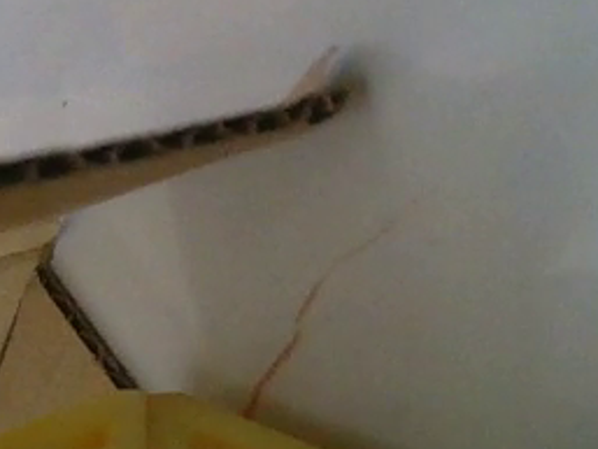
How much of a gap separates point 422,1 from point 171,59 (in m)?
0.030

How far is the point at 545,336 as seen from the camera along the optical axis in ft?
0.229

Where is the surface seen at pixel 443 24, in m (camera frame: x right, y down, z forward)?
(0.011, -0.015, 0.070)

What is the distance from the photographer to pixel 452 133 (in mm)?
71

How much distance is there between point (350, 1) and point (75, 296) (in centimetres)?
5.3

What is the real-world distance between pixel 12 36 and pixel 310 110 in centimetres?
5.1

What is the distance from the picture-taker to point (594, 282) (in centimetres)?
6.7

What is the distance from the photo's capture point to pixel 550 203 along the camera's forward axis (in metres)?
0.068

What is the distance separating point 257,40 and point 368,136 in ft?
0.048

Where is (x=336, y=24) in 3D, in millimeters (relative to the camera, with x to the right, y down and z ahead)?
(3, -17, 77)

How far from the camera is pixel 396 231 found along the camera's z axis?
0.251 ft

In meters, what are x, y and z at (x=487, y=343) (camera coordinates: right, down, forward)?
(0.014, 0.009, 0.073)

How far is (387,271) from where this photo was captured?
78 millimetres

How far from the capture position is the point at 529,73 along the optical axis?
6.7 centimetres

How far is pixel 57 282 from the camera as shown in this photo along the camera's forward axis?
111 mm

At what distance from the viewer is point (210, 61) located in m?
0.087
